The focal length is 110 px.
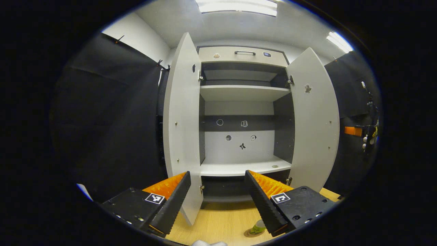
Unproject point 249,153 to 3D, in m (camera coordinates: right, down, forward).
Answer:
(0.216, 0.220, 0.684)

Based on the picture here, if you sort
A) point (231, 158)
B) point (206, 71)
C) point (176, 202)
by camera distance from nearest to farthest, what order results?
point (176, 202) → point (206, 71) → point (231, 158)

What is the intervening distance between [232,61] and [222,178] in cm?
81.9

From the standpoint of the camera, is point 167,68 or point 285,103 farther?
point 167,68

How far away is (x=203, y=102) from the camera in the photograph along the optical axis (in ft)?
2.10

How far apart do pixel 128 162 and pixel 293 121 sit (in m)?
1.14

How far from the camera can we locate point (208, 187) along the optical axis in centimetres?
56.2

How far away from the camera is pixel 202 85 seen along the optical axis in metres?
0.51

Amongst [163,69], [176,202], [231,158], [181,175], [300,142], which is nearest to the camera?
[176,202]

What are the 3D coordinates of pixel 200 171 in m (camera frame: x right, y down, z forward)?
(-0.076, 0.233, 0.431)

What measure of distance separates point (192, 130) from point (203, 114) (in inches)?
12.51

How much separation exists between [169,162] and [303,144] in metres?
0.49

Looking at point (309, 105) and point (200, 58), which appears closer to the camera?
point (309, 105)

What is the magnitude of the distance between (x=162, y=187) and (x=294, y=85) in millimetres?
604

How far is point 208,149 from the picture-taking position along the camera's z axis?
0.69m

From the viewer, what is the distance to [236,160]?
624 millimetres

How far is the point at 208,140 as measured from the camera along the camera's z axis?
2.273ft

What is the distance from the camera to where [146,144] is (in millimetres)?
814

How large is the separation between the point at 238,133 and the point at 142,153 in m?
0.82

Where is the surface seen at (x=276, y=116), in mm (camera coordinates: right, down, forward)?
(394, -60, 661)

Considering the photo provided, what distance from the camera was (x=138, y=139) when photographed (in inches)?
28.56

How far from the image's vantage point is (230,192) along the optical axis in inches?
19.93

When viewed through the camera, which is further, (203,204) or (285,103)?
(285,103)
